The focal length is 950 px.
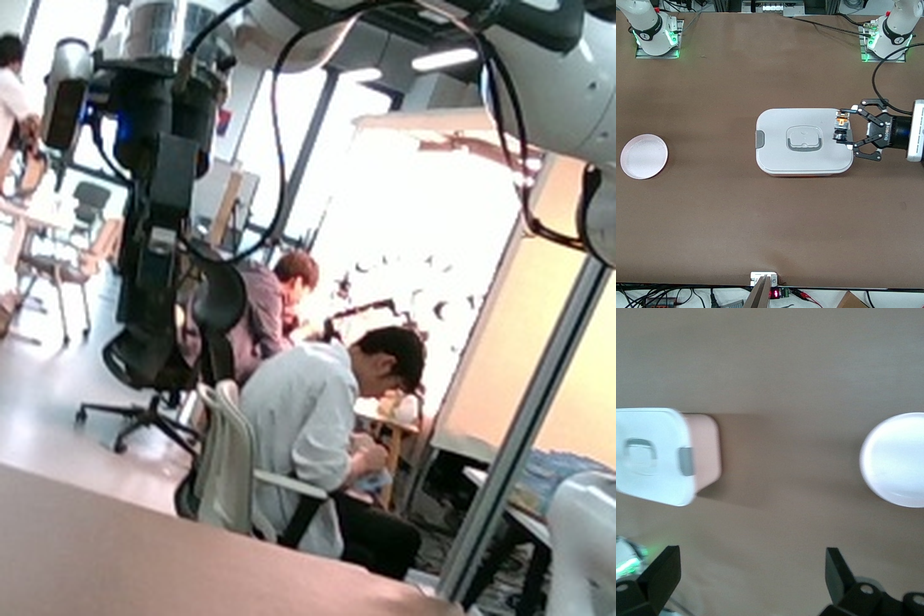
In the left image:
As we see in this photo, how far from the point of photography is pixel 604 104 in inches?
32.95

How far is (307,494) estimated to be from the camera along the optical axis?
243.0cm

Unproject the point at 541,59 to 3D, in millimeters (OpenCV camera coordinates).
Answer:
(180, -193, 807)

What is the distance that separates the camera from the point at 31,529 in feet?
4.29

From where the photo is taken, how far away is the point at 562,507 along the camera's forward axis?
1.02 meters

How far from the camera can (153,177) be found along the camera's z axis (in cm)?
65.9

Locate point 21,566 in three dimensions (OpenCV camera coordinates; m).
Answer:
(-0.375, 0.336, 1.183)

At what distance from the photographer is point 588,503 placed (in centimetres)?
99.7

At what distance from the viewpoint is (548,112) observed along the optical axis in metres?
0.83

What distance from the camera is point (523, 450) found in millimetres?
1716

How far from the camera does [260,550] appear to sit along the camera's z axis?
1.58m
